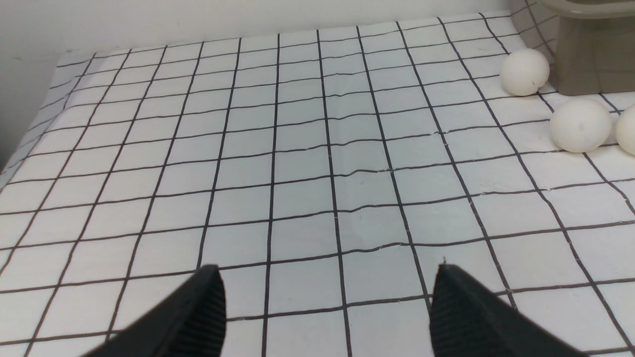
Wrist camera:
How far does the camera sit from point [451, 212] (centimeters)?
31.3

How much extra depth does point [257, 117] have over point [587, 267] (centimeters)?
16.4

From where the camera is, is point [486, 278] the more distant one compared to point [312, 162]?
nope

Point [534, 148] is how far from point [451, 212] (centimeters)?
9.9

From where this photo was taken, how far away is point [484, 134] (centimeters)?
37.2

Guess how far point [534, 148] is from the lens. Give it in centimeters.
35.2

